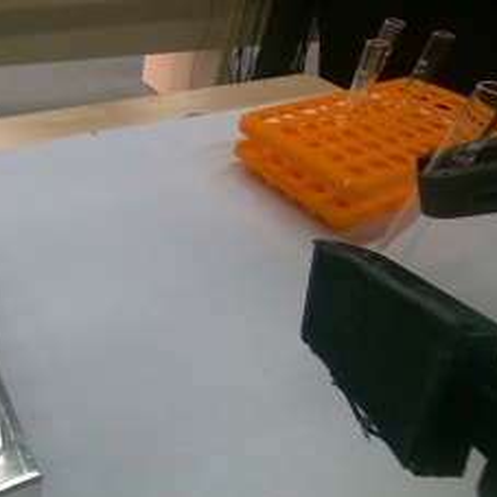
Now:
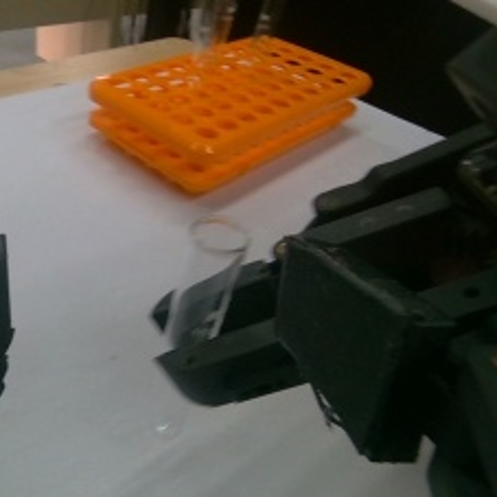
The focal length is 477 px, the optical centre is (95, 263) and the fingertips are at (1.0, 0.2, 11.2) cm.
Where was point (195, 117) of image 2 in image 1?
[346, 154]
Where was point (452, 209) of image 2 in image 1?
out of view
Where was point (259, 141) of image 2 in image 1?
[409, 181]
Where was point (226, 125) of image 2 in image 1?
[377, 165]
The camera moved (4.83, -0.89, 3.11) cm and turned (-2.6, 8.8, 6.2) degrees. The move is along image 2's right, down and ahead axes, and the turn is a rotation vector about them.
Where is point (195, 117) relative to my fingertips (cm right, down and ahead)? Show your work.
Same point in image 1: (346, 154)
Lens distortion: small
Corrected for the turn = (346, 154) rotated by (2.6, -8.8, -6.2) degrees = (248, 117)
Disparity in x = 248 - 195 = 53 px
Pixels from centre = 248 - 95 = 153 px
Depth = (focal length * move right - pixels from centre * move ahead) / disparity = (477 * 4.83 - 153 * 3.11) / 53 = (2303.91 - 475.83) / 53 = 1828.08 / 53 = 34.5 cm
Right of the camera = (x - centre x) * depth / focal length = (195 - 95) * 34.5 / 477 = 7.2 cm
Down from the camera = (y - centre y) * depth / focal length = (117 - 263) * 34.5 / 477 = -10.6 cm
Offset = (right, down, depth) - fingertips = (7.2, -10.6, 34.5) - (1.0, 0.2, 11.2) = (6.2, -10.8, 23.3) cm
If I closed now, would that point be between the fingertips? no
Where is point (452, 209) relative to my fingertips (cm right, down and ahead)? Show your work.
Same point in image 1: out of view, so can't triangulate
Depth by eye ~ 13.4 cm
Right of the camera = (x - centre x) * depth / focal length = (452 - 95) * 13.4 / 477 = 10.0 cm
Down from the camera = (y - centre y) * depth / focal length = (209 - 263) * 13.4 / 477 = -1.5 cm
Offset = (right, down, depth) - fingertips = (10.0, -1.5, 13.4) - (1.0, 0.2, 11.2) = (9.0, -1.7, 2.2) cm
If I closed now, would that point be between the fingertips? no
